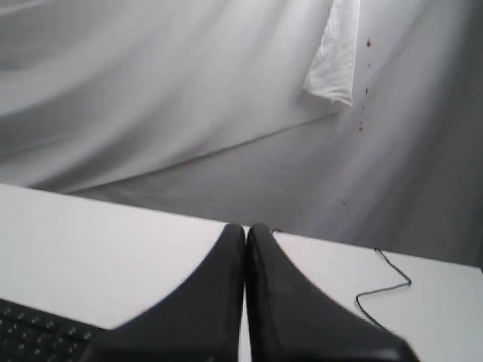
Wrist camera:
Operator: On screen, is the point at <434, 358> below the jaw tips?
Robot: Yes
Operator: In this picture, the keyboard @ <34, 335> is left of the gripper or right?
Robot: Left
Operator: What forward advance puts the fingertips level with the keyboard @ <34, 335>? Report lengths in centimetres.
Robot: 20.1 cm
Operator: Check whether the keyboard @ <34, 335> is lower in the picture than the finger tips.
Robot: Yes
